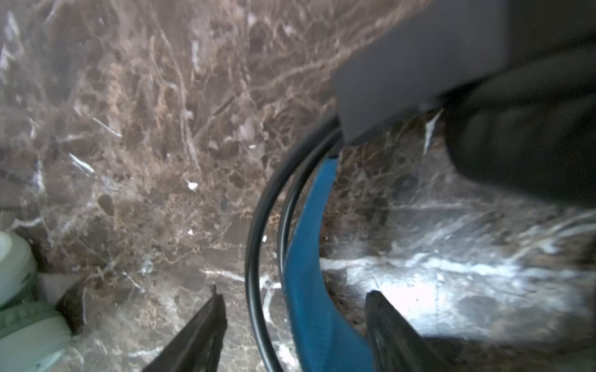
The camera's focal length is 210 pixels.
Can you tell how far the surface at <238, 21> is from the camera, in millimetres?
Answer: 108
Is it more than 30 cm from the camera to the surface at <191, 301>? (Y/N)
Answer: N.
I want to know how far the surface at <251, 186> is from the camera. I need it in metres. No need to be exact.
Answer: 0.12
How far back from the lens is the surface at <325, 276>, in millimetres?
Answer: 120
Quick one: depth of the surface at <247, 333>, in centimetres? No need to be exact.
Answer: 15
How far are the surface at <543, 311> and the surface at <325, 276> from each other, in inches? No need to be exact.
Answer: 4
